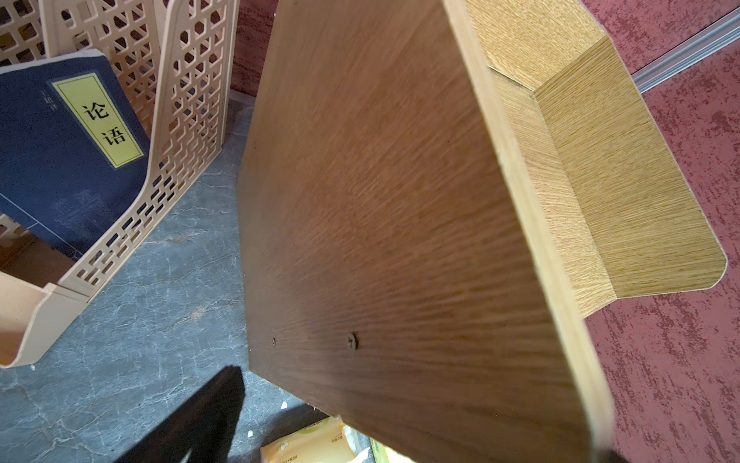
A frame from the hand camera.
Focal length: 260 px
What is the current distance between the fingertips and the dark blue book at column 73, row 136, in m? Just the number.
0.338

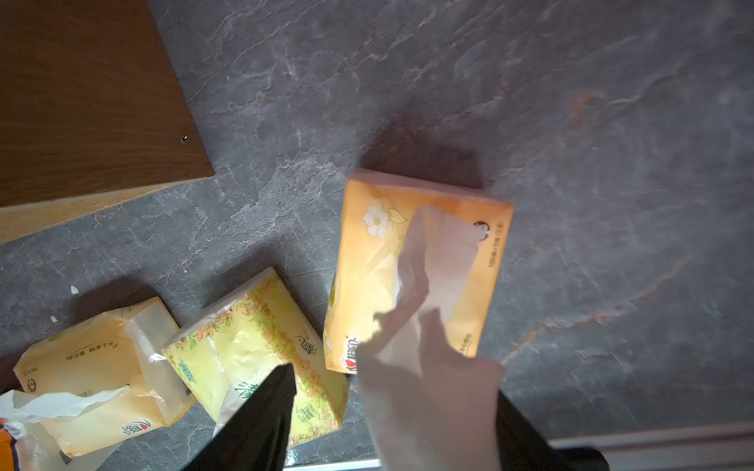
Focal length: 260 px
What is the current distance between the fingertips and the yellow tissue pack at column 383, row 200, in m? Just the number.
0.081

